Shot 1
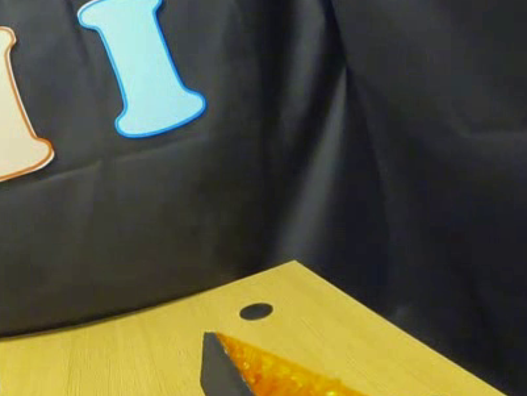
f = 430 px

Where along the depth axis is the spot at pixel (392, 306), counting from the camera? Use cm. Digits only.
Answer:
96.7
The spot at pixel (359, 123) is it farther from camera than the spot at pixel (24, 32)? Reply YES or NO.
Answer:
YES.
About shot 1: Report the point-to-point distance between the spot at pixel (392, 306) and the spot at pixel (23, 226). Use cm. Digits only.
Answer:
84.0
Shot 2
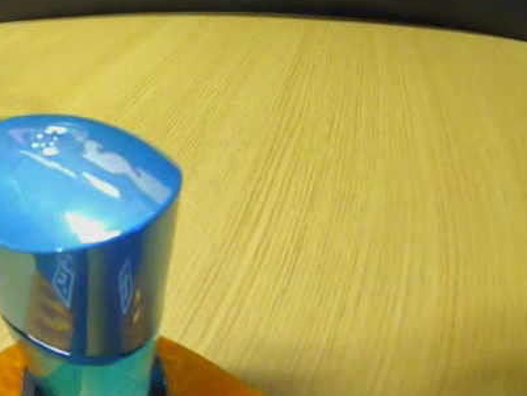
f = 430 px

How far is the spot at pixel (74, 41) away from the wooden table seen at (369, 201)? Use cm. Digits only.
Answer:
46.7
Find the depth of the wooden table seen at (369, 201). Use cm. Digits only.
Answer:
26.4
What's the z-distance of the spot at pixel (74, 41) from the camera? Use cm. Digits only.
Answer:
49.9
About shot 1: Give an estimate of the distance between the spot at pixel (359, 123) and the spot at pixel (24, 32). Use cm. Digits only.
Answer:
69.6
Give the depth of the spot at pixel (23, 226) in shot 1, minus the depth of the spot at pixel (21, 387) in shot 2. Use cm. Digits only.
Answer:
53.8
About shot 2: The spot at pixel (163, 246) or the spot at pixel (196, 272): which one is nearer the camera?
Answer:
spot at pixel (163, 246)
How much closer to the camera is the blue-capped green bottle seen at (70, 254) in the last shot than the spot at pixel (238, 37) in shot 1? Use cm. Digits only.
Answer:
70.0
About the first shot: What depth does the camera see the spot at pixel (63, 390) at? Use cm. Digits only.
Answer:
52.1
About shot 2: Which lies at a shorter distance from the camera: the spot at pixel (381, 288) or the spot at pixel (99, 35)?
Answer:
spot at pixel (381, 288)
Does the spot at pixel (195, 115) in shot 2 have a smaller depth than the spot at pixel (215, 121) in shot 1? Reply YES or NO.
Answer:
YES.
